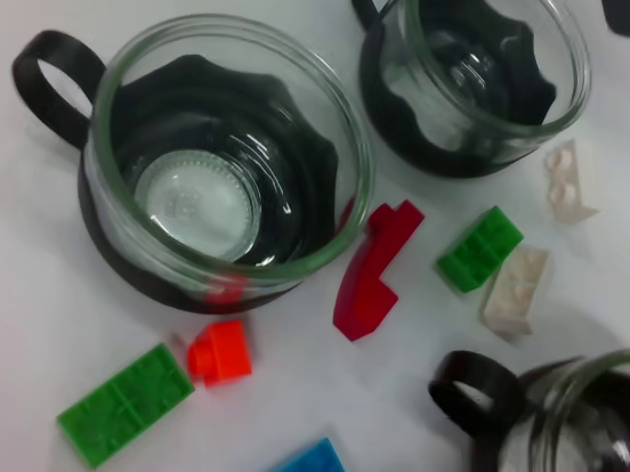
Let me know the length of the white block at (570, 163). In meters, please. about 0.035 metres
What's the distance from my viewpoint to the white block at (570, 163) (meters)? about 0.294 metres
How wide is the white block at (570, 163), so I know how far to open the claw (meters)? about 0.019 metres
